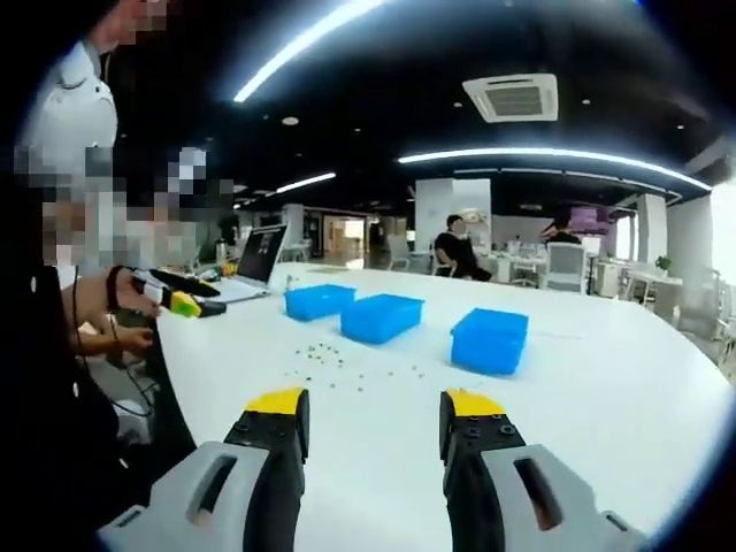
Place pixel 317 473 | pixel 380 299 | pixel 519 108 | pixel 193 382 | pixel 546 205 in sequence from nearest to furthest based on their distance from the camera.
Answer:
pixel 317 473, pixel 193 382, pixel 380 299, pixel 519 108, pixel 546 205

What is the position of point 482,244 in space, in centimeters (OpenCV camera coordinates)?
(181.3, -55.7, 375.6)

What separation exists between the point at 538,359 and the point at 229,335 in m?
0.592

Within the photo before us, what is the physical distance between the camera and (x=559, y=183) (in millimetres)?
3618

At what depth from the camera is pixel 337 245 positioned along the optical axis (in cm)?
481.4

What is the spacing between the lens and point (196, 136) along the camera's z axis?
97.42 inches

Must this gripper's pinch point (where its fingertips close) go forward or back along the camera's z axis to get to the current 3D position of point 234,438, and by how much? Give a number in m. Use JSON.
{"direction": "back", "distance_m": 0.069}

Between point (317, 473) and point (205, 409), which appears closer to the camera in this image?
point (317, 473)

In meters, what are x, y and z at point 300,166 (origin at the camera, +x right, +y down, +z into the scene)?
(-1.472, -2.243, 4.367)

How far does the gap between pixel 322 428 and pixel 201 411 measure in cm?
15.1

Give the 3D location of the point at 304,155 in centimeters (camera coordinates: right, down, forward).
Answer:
(-128.6, -224.7, 394.9)

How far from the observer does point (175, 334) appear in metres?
0.392

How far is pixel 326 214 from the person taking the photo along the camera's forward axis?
4747 millimetres

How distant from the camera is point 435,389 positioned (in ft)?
0.946

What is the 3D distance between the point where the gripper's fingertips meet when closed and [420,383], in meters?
0.203

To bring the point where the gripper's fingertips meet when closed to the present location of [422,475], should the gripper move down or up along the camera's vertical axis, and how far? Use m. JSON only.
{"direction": "down", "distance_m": 0.113}

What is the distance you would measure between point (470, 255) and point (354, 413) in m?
2.785

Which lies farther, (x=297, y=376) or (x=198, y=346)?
(x=198, y=346)

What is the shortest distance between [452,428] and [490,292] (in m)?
0.889

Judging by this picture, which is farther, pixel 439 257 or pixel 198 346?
pixel 439 257

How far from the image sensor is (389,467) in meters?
0.164

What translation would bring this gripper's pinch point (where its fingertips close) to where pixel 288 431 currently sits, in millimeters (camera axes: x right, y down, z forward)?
(-42, -1, -58)

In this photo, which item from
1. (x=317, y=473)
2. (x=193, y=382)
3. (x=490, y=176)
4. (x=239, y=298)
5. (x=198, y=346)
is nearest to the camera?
(x=317, y=473)

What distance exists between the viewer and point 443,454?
7.3cm

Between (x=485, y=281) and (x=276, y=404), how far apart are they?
9.403 ft

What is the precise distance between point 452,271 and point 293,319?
7.722ft

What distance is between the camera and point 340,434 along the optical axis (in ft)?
0.681
